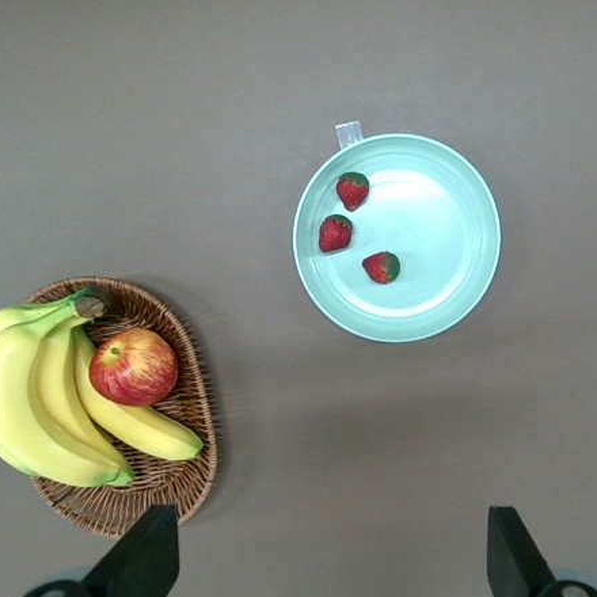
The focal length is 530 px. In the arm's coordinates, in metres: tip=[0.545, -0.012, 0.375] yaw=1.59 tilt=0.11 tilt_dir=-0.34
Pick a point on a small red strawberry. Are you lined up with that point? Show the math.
Small red strawberry: at (353, 185)
Where the gripper would land: (371, 311)
Error right in the image ~ -0.014 m
Error up in the image ~ 0.123 m
Image right, in the arm's axes = (cos(yaw), sin(yaw)) = (cos(1.59), sin(1.59)) = (-0.019, 1.000)
Image up, in the arm's axes = (-sin(yaw), cos(yaw)) = (-1.000, -0.019)
Move = error right * image right + error up * image up = -0.014 * (-0.019, 1.000) + 0.123 * (-1.000, -0.019) = (-0.123, -0.016) m
New position = tip + move = (0.545, -0.012) + (-0.123, -0.016) = (0.422, -0.028) m
Distance to move = sqrt((-0.123)**2 + (-0.016)**2) = 0.124 m
Lined up (within 0.02 m)? 0.124 >= 0.02, so no
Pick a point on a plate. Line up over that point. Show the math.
Plate: at (428, 210)
Where the gripper would land: (371, 311)
Error right in the image ~ 0.058 m
Error up in the image ~ 0.098 m
Image right, in the arm's axes = (cos(yaw), sin(yaw)) = (cos(1.59), sin(1.59)) = (-0.019, 1.000)
Image up, in the arm's axes = (-sin(yaw), cos(yaw)) = (-1.000, -0.019)
Move = error right * image right + error up * image up = 0.058 * (-0.019, 1.000) + 0.098 * (-1.000, -0.019) = (-0.099, 0.056) m
New position = tip + move = (0.545, -0.012) + (-0.099, 0.056) = (0.446, 0.044) m
Distance to move = sqrt((-0.099)**2 + 0.056**2) = 0.114 m
Already lined up (within 0.02 m)? 0.114 >= 0.02, so no
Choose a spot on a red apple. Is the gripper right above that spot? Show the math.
Red apple: at (136, 367)
Where the gripper would land: (371, 311)
Error right in the image ~ -0.216 m
Error up in the image ~ -0.037 m
Image right, in the arm's axes = (cos(yaw), sin(yaw)) = (cos(1.59), sin(1.59)) = (-0.019, 1.000)
Image up, in the arm's axes = (-sin(yaw), cos(yaw)) = (-1.000, -0.019)
Move = error right * image right + error up * image up = -0.216 * (-0.019, 1.000) + (-0.037) * (-1.000, -0.019) = (0.041, -0.215) m
New position = tip + move = (0.545, -0.012) + (0.041, -0.215) = (0.586, -0.227) m
Distance to move = sqrt(0.041**2 + (-0.215)**2) = 0.219 m
Lined up (within 0.02 m)? 0.219 >= 0.02, so no
